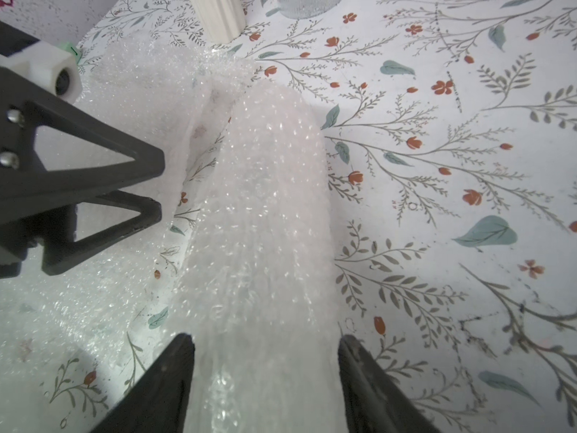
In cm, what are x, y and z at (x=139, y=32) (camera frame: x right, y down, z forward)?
(-25.6, -29.3, 38.4)

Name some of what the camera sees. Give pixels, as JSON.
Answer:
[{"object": "bubble wrap", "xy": [260, 188]}]

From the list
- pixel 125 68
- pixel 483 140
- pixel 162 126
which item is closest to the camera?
pixel 483 140

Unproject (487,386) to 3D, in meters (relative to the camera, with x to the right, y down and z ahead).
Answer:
(0.104, 0.084, 0.141)

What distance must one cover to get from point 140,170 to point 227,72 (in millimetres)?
216

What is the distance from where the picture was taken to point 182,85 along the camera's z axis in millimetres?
298

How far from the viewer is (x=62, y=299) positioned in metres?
0.21

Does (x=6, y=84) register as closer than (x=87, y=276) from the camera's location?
Yes

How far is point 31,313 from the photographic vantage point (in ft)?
0.68

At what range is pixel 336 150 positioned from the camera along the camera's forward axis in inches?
8.59

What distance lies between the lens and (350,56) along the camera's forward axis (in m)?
0.26

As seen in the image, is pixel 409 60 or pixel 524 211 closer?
pixel 524 211

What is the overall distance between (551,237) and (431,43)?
0.623 feet

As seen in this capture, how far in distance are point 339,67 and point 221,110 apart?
134 millimetres

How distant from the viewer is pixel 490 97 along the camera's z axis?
0.691ft

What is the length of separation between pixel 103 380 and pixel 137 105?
0.29 metres

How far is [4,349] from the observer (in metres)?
0.20

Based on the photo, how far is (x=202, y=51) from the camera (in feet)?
1.02
